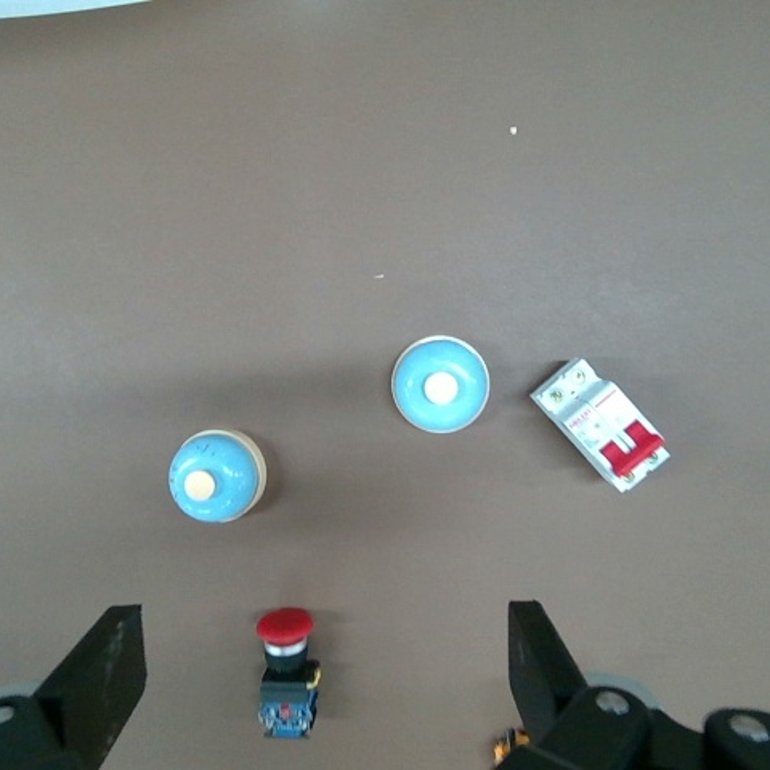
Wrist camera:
Operator: Which direction should a lid resting on the circuit breaker be shifted in the image to cover the red push button at (286, 668) instead, right or left?
(1) left (2) right
Robot: (1) left
Operator: If the image's left-right axis were reversed, which side of the circuit breaker would the red push button at (286, 668) be on: left or right?
(1) left (2) right
Robot: (2) right
Operator: Turn the image upside down: which of the circuit breaker or the red push button at (286, 668) would now appear lower?
(1) the red push button (2) the circuit breaker
Robot: (2) the circuit breaker
Operator: Discarding the one that sits lower in the picture, which of the circuit breaker or the red push button at (286, 668) is kept?
(1) the red push button (2) the circuit breaker
Robot: (2) the circuit breaker
